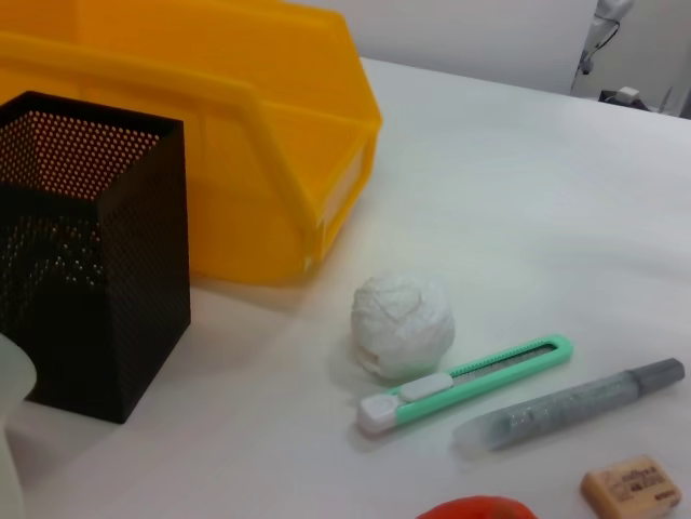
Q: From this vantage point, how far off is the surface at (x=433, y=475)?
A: Estimated at 275 millimetres.
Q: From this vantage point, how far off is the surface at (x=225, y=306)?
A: Estimated at 351 millimetres.
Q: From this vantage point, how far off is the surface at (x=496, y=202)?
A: Estimated at 478 millimetres.
